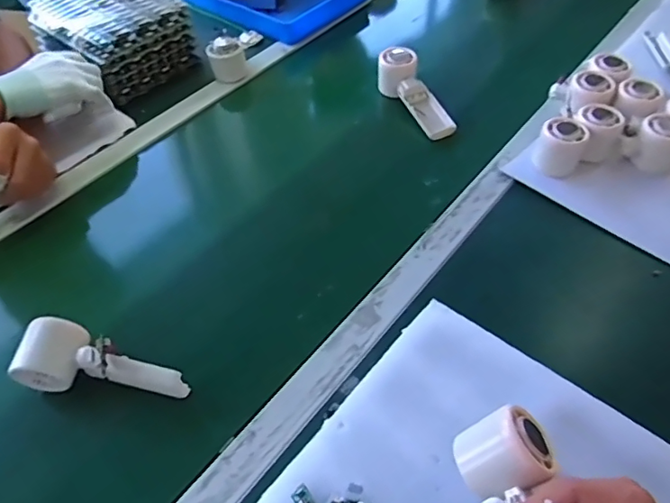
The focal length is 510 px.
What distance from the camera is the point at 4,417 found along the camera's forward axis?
1.620 ft

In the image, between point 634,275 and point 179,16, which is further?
point 179,16

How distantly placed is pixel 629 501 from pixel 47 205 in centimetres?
70.4

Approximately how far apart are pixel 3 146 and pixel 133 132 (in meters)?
0.188

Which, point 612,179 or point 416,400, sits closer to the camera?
point 416,400

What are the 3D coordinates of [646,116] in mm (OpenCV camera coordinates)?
(405, -175, 662)

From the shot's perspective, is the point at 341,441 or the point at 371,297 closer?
the point at 341,441

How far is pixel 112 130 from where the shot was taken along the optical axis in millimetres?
753

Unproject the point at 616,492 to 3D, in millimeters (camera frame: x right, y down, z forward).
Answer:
(179, 153, 323)

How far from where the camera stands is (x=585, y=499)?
0.323 meters

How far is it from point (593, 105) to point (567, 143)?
85 mm

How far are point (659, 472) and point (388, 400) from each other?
221mm

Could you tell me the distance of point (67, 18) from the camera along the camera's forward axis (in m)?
0.799

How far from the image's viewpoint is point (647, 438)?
421mm

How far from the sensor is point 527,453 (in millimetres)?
351

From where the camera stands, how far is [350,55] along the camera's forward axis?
159.1 cm

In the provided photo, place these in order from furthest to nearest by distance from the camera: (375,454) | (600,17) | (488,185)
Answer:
(600,17)
(488,185)
(375,454)

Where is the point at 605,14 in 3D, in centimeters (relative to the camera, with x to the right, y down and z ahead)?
(54.7, -47.8, 102.9)

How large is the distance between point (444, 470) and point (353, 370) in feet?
0.425

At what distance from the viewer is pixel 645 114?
672mm

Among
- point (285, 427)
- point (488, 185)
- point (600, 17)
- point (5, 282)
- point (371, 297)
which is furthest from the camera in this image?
point (600, 17)

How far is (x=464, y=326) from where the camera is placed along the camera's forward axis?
1.627ft

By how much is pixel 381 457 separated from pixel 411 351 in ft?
0.345
